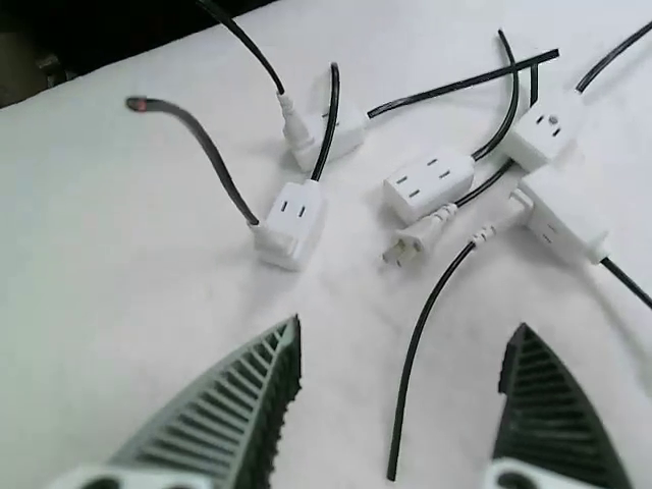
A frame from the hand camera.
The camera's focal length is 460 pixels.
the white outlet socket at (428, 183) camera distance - 274mm
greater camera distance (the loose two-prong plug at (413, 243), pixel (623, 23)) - Pixel (623, 23)
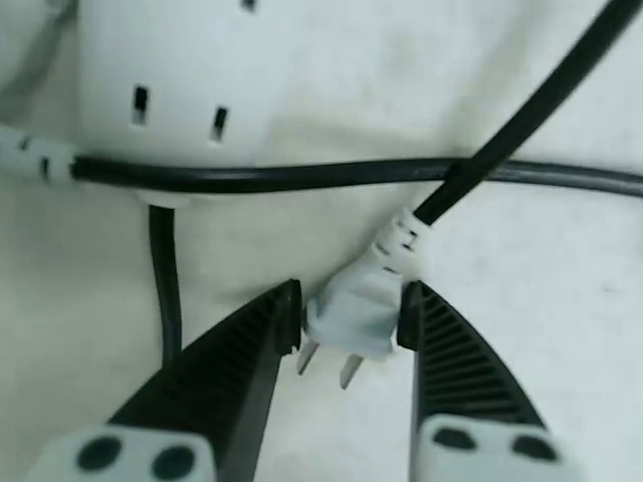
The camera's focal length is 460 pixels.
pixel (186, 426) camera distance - 82mm
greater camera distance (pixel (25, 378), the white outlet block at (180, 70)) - Pixel (25, 378)
